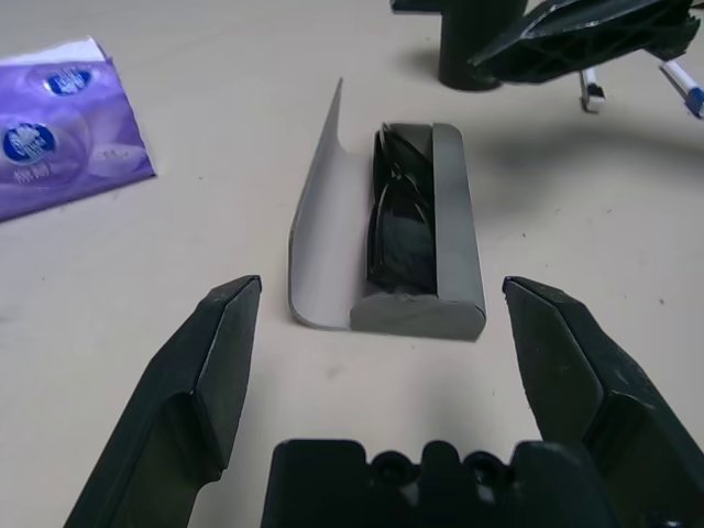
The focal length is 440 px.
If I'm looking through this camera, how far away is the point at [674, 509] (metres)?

Approx. 0.065 metres.

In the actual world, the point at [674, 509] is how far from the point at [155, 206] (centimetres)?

Approx. 27.3 centimetres.

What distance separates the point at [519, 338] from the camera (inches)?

Approx. 4.4 inches.

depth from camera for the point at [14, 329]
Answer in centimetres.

Approx. 19.9 centimetres.

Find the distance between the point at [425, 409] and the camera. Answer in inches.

Approx. 6.5 inches.

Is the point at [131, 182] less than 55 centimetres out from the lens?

Yes.

